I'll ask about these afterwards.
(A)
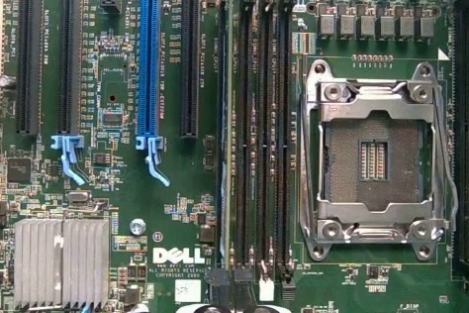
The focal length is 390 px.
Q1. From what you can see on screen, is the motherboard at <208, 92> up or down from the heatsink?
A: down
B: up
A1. B

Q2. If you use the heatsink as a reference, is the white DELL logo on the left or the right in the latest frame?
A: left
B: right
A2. B

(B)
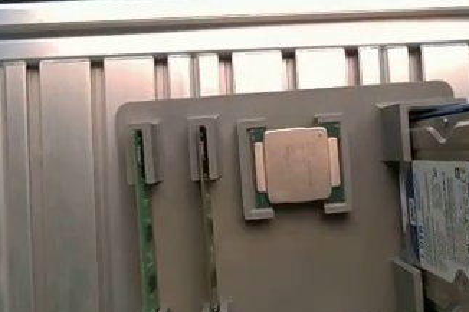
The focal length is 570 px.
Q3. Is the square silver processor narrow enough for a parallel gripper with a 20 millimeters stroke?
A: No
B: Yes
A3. A

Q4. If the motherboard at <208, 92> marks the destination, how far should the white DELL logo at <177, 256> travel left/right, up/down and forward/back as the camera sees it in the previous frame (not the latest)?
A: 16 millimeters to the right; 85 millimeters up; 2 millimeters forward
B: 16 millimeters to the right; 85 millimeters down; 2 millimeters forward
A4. A

